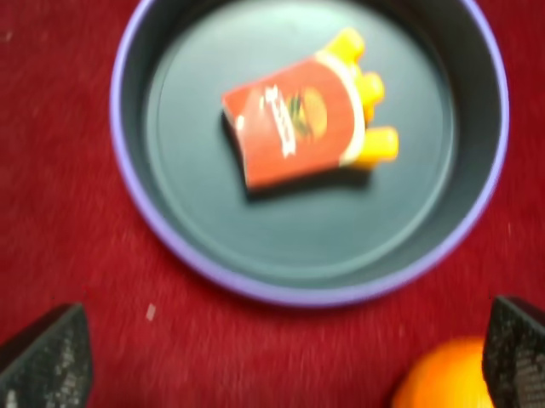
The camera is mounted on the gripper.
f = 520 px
**how far apart the surface at x=407, y=38 and the surface at x=152, y=18**
Roughly 11cm in a straight line.

**distance from camera to the surface at x=157, y=346?**
I'd estimate 22cm.

**Is the surface at x=175, y=59 less than 50cm from the camera?**
yes

**The surface at x=386, y=76 and the surface at x=152, y=18: which of them is farther from the lens?**
Probably the surface at x=386, y=76.

**Range to the surface at x=54, y=132?**
Around 22cm.

**Report the depth value at the surface at x=407, y=38.**
23cm, roughly.

**From the surface at x=175, y=59, how far is the surface at x=45, y=50?**
Around 5cm.

**Where along the depth axis is the surface at x=45, y=50, counting from the camera?**
I'd say 22cm.

